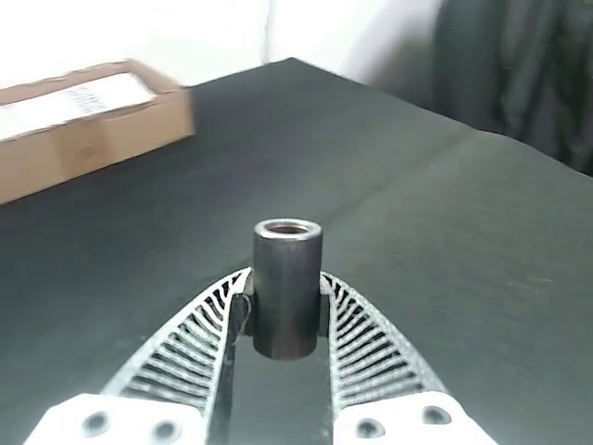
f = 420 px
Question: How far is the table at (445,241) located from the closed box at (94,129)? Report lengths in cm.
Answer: 30.4 cm

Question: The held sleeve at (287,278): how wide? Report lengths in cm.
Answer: 1.9 cm

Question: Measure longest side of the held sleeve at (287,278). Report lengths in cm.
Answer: 4.3 cm

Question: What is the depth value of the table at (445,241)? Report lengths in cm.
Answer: 31.7 cm

